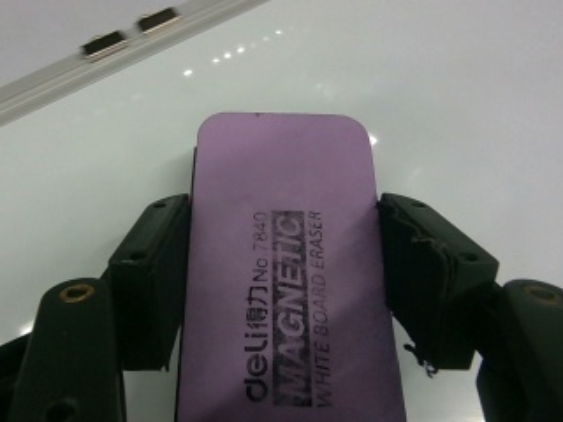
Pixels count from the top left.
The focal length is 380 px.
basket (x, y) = not found
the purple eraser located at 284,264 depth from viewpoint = 3.4 inches
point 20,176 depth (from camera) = 5.2 inches
